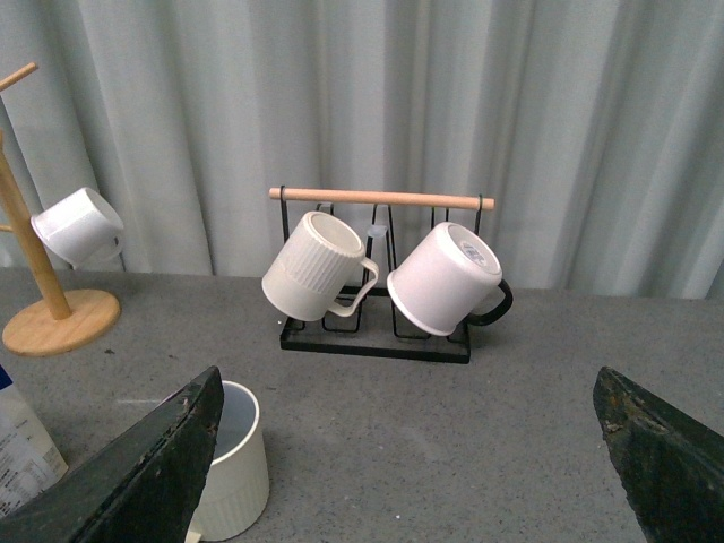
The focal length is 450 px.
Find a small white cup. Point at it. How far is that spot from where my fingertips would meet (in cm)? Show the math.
Where the fingertips would meet: pixel (397, 378), depth ≈ 10.0 cm
Small white cup: pixel (82, 225), depth ≈ 50.7 cm
Ahead = object depth − fingertip depth = 50.7 − 10.0 = 40.7 cm
Right of the fingertips ≈ -32.6 cm
Down from the fingertips ≈ -8.1 cm
Straight-line distance = √(ahead² + right² + down²) = √(40.7² + (-32.6)² + (-8.1)²) = 52.8 cm
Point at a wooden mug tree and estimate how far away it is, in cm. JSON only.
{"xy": [63, 321], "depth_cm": 57.5}
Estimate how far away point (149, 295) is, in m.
0.65
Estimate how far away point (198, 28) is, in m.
0.53
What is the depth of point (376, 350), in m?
0.53
